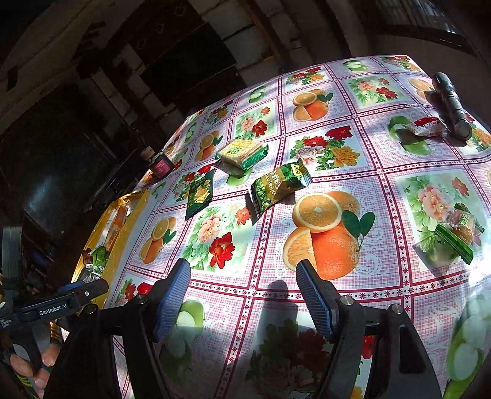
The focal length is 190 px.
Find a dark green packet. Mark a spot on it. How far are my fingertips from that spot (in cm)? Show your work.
Where the fingertips would meet: at (243, 263), depth ≈ 12.9 cm
Dark green packet: at (270, 189), depth ≈ 18.8 cm
Ahead = object depth - fingertip depth = 18.8 - 12.9 = 5.9 cm
Right of the fingertips ≈ 2.7 cm
Down from the fingertips ≈ -5.9 cm
Total distance = sqrt(ahead^2 + right^2 + down^2) = sqrt(5.9^2 + 2.7^2 + (-5.9)^2) = 8.8 cm
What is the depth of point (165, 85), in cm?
207.4
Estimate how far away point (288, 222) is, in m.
0.178
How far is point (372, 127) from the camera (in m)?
0.197
